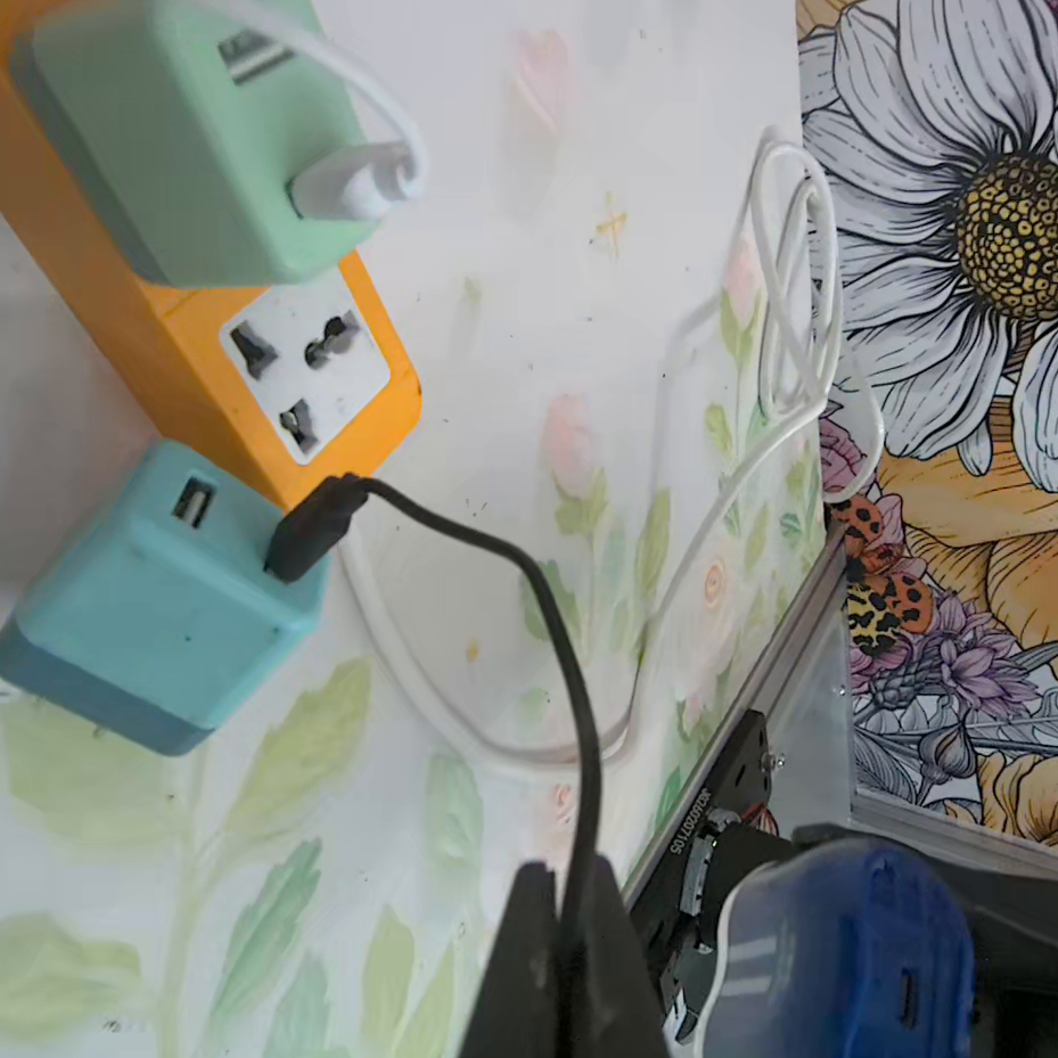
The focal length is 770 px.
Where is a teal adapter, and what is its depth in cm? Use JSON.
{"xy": [155, 624], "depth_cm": 14.0}
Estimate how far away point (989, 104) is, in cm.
48.8
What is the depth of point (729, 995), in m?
0.160
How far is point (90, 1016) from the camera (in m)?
0.170
